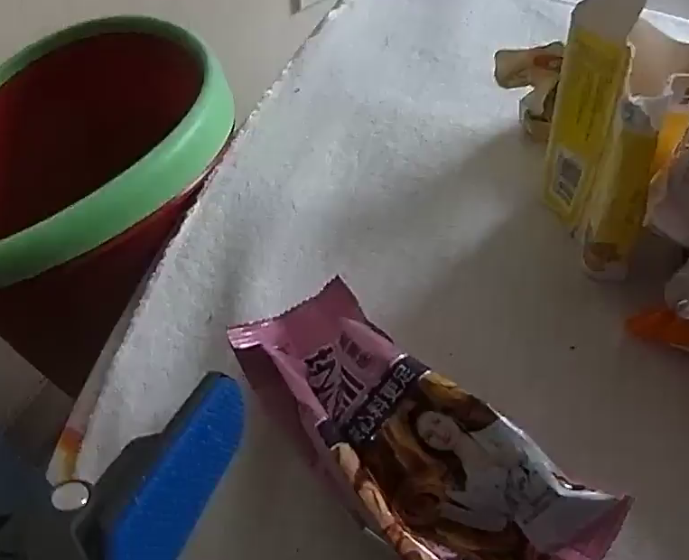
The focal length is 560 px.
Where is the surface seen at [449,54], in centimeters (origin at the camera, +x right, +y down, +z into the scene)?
(6.7, -15.2, 34.9)

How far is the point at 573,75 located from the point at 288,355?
0.157 m

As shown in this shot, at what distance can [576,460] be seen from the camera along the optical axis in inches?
7.62

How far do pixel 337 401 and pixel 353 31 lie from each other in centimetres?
28.4

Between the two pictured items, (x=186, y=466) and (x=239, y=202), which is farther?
(x=239, y=202)

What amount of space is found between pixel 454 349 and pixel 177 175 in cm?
15.1

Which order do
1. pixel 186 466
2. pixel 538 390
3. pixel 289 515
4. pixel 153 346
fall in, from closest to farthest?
pixel 186 466 < pixel 289 515 < pixel 538 390 < pixel 153 346

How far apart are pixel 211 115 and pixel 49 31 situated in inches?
11.33

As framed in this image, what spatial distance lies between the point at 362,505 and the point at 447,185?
0.567ft

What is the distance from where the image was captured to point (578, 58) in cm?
19.2

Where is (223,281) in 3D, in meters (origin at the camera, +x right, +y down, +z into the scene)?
(-0.056, 0.001, 0.253)

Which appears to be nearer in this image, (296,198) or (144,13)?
(296,198)

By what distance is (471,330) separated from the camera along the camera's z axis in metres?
0.232

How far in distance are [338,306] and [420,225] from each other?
0.257 ft

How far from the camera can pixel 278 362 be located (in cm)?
20.1

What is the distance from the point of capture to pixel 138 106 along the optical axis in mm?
391

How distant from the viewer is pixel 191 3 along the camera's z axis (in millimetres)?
541

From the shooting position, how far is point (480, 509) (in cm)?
16.4

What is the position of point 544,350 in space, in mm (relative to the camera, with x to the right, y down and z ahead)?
(83, 31, 222)

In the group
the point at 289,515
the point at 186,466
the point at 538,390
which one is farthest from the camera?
the point at 538,390

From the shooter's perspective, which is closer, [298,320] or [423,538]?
[423,538]

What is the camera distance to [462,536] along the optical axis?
0.563ft

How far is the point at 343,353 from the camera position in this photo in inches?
7.49
